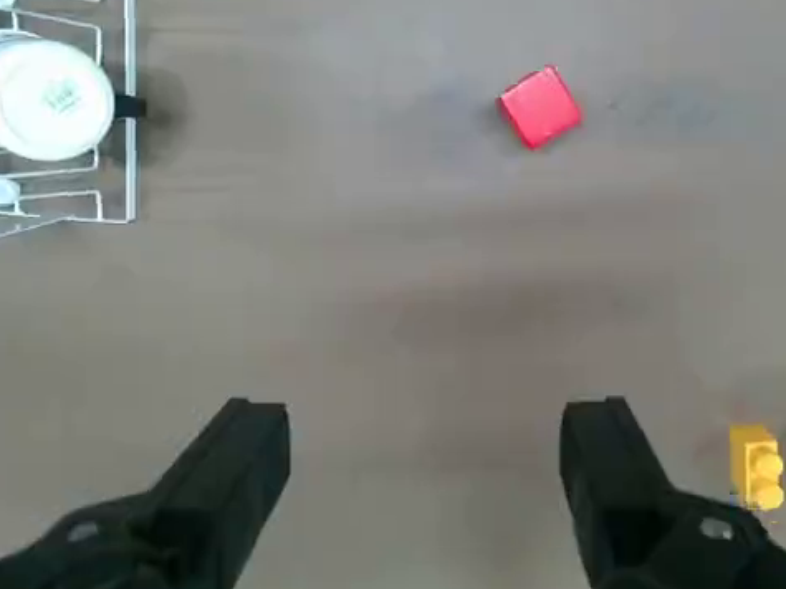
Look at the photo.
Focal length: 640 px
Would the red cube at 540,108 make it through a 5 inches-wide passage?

yes

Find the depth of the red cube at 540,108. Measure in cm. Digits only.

49.2

